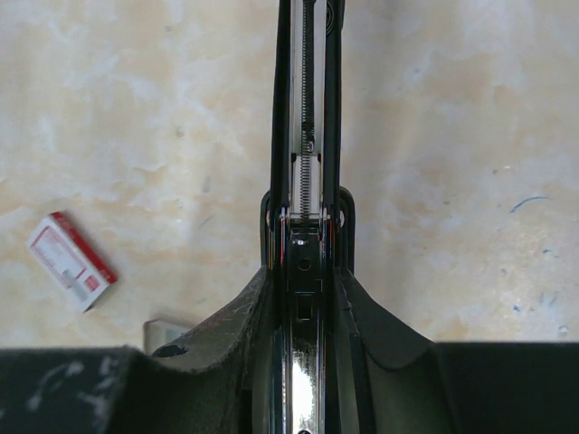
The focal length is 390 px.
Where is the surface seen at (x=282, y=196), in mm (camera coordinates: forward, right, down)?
(129, -2, -7)

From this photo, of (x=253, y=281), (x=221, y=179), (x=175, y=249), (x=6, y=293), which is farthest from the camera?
(x=6, y=293)

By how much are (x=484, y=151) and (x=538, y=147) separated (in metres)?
0.025

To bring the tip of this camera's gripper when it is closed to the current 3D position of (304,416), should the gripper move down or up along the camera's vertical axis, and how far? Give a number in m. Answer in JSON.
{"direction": "down", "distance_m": 0.047}

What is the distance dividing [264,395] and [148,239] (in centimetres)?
20.7

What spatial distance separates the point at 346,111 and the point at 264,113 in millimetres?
50

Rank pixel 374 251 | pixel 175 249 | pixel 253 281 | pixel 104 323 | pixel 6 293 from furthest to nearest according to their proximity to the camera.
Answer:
pixel 6 293
pixel 104 323
pixel 175 249
pixel 374 251
pixel 253 281

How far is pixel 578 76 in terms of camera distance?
0.174 meters

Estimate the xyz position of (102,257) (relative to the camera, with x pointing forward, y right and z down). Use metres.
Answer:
(0.301, -0.138, 0.030)

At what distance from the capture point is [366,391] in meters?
0.065

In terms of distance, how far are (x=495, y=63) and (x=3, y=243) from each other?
38.1cm

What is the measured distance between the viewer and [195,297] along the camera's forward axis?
0.278 meters

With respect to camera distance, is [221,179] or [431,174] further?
[221,179]

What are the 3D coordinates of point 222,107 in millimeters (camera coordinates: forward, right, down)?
(242, -41, -67)

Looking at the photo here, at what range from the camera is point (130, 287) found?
29.7cm

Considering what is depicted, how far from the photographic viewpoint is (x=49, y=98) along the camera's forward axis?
0.289 meters

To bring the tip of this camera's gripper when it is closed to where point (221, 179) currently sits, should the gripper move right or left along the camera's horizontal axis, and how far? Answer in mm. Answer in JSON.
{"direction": "left", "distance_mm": 50}

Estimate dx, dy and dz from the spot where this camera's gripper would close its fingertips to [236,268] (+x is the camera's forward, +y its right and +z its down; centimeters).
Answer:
(11.3, -4.2, 1.3)

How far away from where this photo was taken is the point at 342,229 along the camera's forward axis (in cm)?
13.5

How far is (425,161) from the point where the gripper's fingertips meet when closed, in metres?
0.102

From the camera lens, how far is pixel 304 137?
0.412 feet

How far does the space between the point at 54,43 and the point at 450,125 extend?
0.266 meters

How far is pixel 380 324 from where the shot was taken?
8.8cm

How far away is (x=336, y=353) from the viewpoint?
124mm

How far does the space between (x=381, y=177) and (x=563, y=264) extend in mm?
105

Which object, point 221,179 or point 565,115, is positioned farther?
point 221,179

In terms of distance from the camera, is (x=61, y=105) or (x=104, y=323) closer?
(x=61, y=105)
